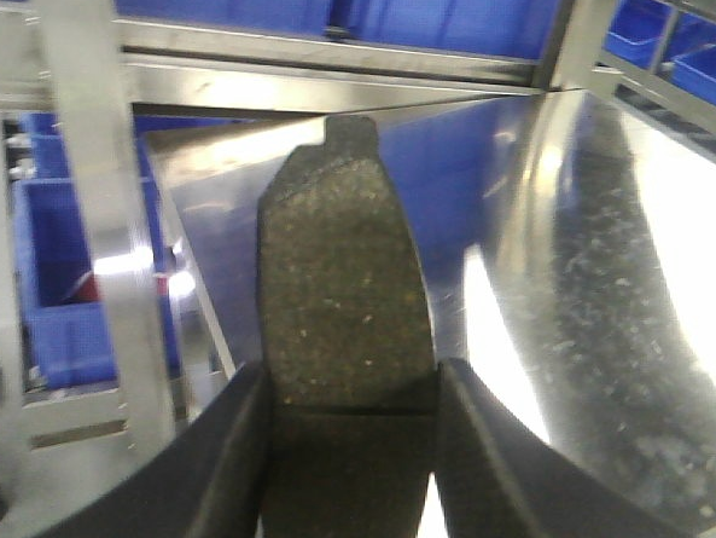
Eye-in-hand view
- Range to point (114, 392)?
[A] 47 centimeters [B] 87 centimeters
- B
- Checking: how far is point (143, 485) from my camera right now?
[A] 8 centimeters [B] 5 centimeters
- A
- How far off is point (527, 524) from whoever took this picture?
[A] 13 centimeters [B] 7 centimeters [C] 24 centimeters
- B
- What's the distance to point (122, 412) from the camera position?
[A] 90 centimeters [B] 176 centimeters
- A
- Report the depth difference of point (149, 80) with respect to point (395, 375).
[A] 83 centimeters [B] 47 centimeters
- B
